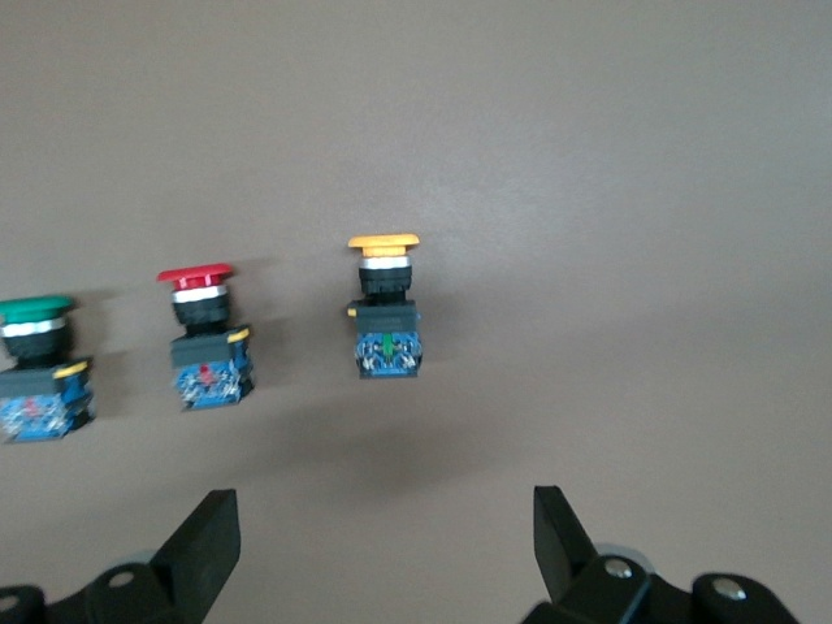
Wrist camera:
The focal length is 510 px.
Operator: Given the gripper's current pointing direction, how far ahead of the fingertips is the yellow button near (x=388, y=313)? (in inches)
Robot: 4.9 in.
Operator: Does the direction the gripper faces take it within 1.3 in of the yellow button near (x=388, y=313)? Write 1 for yes and 0 for no.
Robot: 0
